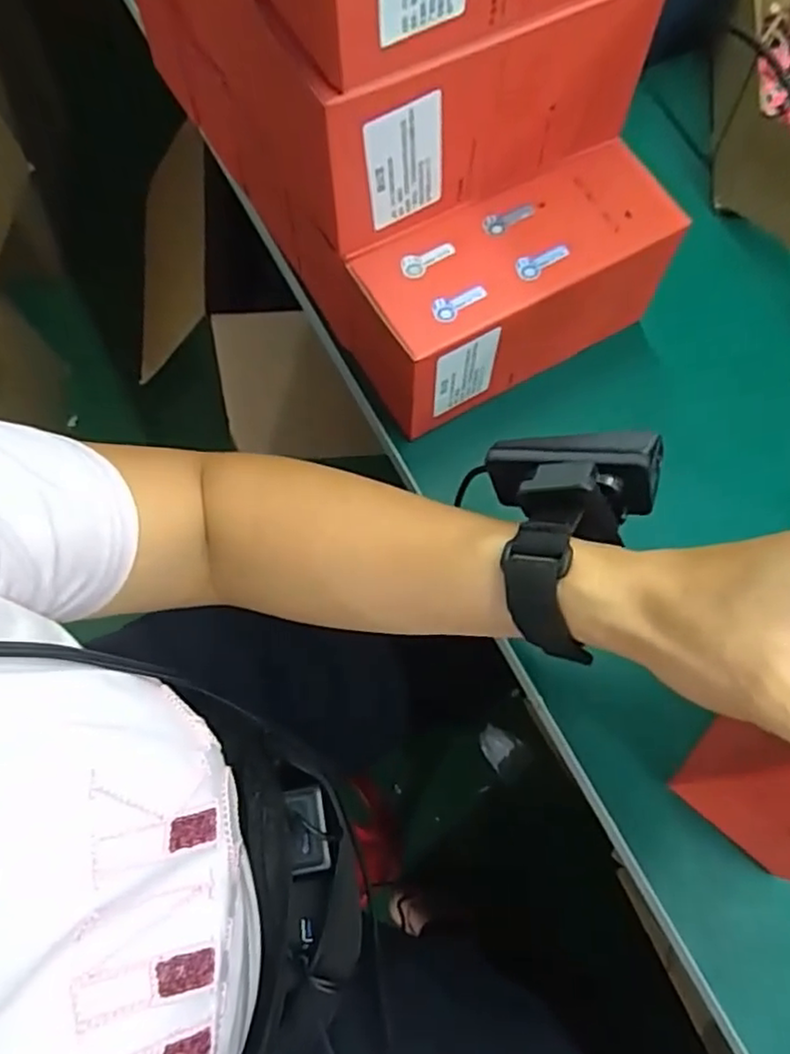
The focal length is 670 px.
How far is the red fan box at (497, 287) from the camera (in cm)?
41.3
